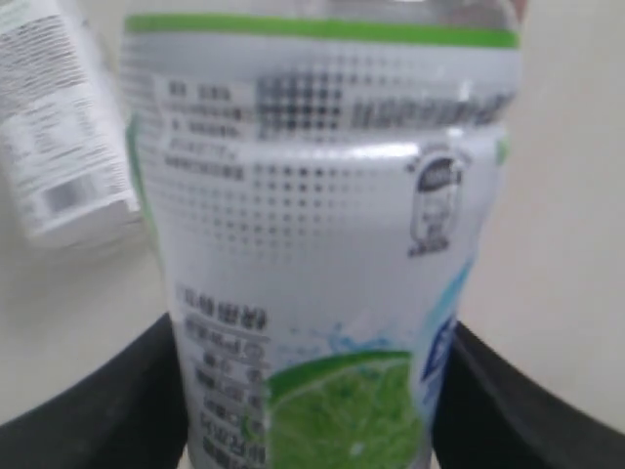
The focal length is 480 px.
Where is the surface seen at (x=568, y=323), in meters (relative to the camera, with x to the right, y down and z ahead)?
(0.164, 0.071, 0.309)

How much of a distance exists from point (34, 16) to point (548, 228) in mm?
312

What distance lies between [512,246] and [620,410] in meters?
0.122

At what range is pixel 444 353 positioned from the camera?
97 mm

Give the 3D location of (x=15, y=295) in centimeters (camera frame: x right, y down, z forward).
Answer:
(-16.8, 4.7, 27.7)

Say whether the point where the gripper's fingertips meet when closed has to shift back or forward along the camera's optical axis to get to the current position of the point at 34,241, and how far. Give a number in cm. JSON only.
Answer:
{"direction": "forward", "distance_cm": 10.6}

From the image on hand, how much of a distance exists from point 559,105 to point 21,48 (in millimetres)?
311

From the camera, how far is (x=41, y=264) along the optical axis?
0.280 metres

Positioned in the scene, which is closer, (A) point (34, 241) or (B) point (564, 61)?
(A) point (34, 241)

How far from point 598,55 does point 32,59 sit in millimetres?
335

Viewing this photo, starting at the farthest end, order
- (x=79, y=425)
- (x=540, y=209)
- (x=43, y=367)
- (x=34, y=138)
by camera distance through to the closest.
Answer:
(x=540, y=209), (x=43, y=367), (x=34, y=138), (x=79, y=425)

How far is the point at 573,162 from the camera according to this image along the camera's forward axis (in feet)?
1.037

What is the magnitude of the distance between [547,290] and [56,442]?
308mm

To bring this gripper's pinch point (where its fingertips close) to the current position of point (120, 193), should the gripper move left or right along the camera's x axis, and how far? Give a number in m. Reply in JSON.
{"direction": "left", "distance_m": 0.090}

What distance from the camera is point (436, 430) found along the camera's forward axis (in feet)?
0.341

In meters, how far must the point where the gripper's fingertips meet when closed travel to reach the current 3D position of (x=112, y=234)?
0.157

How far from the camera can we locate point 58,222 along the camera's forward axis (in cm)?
22.1

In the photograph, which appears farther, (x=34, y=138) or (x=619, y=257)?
(x=619, y=257)

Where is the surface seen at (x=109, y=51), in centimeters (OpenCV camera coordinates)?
(-12.2, -9.8, 29.4)

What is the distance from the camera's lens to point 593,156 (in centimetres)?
31.8

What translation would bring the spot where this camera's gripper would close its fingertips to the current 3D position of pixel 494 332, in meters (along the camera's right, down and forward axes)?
(0.113, 0.043, 0.183)

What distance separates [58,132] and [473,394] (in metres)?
0.212

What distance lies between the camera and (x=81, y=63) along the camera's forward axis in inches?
9.14

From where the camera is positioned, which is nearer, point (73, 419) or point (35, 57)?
point (73, 419)

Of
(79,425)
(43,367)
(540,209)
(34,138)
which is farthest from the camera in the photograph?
(540,209)

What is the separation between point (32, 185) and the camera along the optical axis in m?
0.223

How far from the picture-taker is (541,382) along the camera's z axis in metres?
0.302
